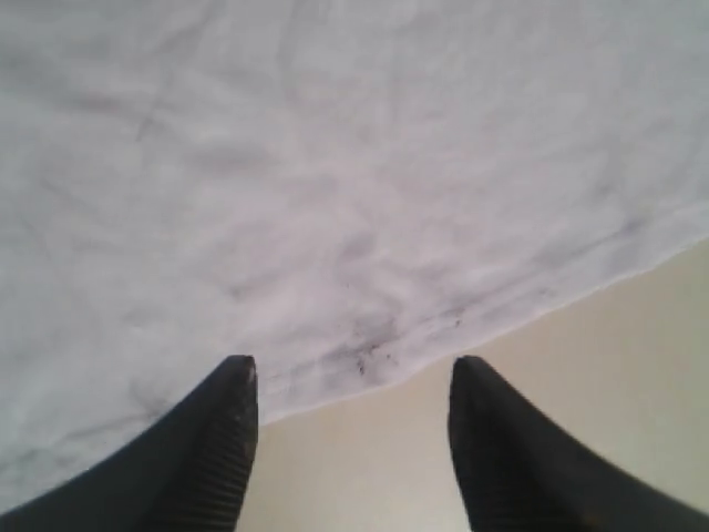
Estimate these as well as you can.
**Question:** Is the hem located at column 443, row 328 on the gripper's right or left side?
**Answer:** right

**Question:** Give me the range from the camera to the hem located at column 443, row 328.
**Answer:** roughly 0.261 m

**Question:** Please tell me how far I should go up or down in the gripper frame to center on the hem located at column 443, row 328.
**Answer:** down: 0.055 m

